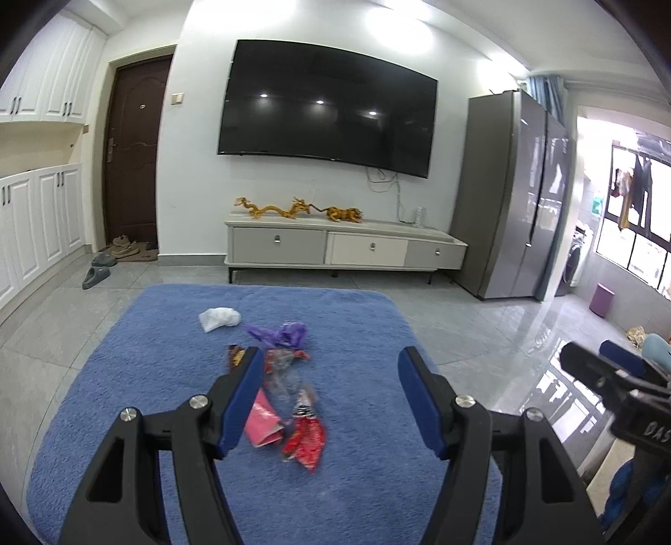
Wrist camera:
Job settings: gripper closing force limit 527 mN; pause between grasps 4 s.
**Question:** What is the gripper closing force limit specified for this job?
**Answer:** The gripper closing force limit is 527 mN.

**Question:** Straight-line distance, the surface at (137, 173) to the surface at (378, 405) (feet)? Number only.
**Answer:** 8.8

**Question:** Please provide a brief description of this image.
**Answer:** Black gripper arms with blue pads extend over a blue rug strewn with crumpled wrappers and a white tissue-like item, in a bright room with a wall-mounted television, a low cabinet and a tall grey refrigerator.

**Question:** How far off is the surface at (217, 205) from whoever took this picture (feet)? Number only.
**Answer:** 5.3

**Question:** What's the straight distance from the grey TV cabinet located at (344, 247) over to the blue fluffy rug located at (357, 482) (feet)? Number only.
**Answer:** 5.1

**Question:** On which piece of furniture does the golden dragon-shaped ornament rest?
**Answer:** The golden ornament rests on the low cabinet beneath the television.

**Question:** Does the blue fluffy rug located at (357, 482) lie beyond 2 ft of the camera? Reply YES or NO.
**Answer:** NO.

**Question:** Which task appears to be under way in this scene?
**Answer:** Picking up litter from the floor.

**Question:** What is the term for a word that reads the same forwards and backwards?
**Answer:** Such a word is called a palindrome.

